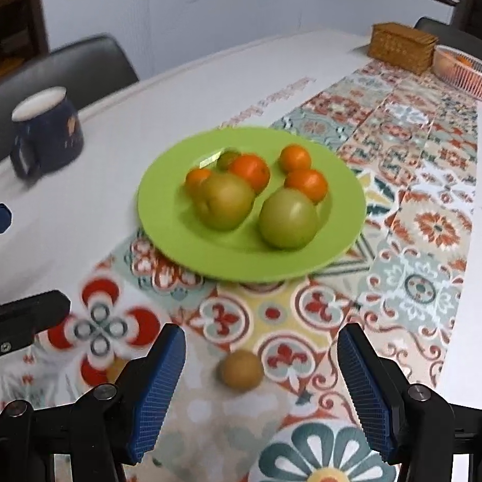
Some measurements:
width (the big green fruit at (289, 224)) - 48 mm
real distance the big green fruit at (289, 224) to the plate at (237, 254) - 48 mm
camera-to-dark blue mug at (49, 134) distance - 302 mm
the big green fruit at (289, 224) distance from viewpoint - 247 mm
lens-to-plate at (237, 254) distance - 258 mm
